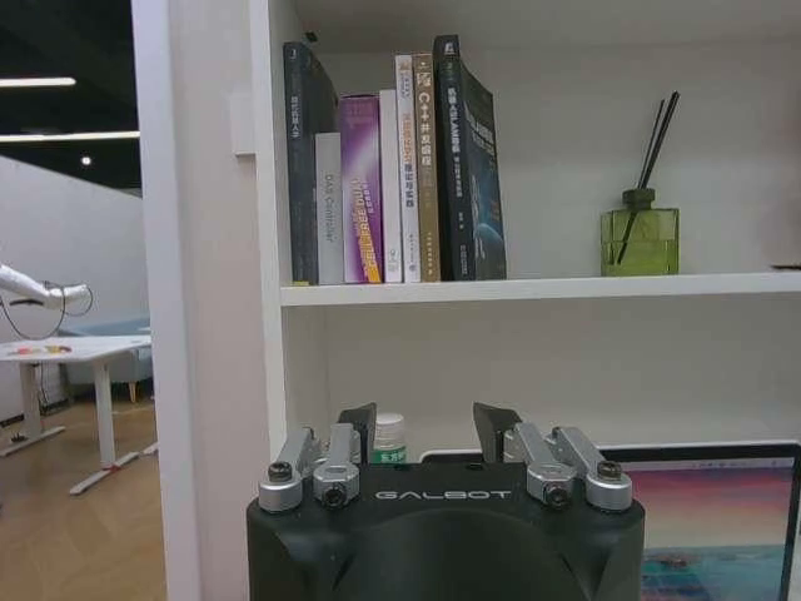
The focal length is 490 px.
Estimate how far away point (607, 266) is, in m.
0.681
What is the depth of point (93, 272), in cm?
467.8
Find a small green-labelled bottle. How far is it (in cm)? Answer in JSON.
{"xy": [638, 232], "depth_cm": 66.5}
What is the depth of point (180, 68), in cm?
71.1
